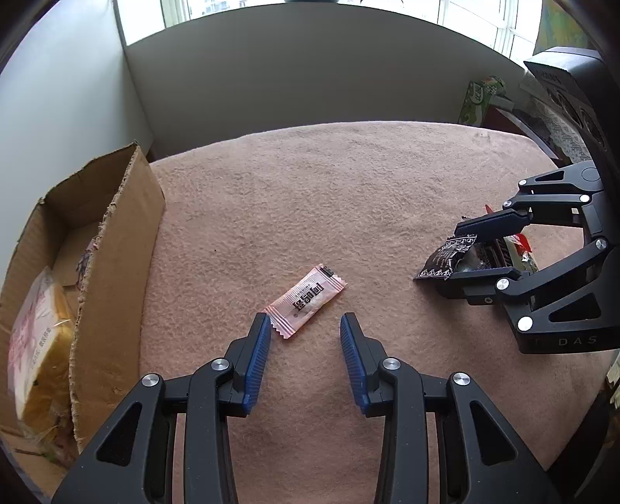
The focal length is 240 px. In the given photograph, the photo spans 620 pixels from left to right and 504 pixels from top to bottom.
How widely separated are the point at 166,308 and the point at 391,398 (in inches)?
5.38

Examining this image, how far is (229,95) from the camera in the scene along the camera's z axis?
505 millimetres

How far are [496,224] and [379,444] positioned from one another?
0.490ft

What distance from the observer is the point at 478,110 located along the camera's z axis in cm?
58.8

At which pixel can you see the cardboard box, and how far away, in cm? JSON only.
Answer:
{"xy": [116, 247], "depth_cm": 10.4}

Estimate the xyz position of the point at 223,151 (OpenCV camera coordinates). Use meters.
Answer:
(-0.085, -0.110, 0.219)

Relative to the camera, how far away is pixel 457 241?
14.1cm

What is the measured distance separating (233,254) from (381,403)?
125 mm

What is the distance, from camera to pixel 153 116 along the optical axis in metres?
0.474

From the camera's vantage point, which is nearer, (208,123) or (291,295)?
(291,295)

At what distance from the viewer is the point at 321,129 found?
0.237 metres

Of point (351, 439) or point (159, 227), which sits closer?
point (351, 439)

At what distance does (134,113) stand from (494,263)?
2.378 feet

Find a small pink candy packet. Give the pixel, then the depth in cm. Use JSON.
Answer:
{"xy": [306, 301], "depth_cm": 13.3}

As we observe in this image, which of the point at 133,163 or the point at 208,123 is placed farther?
the point at 208,123

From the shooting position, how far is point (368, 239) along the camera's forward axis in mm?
157

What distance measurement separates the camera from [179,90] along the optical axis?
17.51 inches

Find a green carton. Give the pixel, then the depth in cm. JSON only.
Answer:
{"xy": [481, 96], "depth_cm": 54.0}

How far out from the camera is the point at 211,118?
0.545 metres

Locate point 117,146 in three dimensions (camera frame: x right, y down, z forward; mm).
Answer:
(-399, -235, 346)
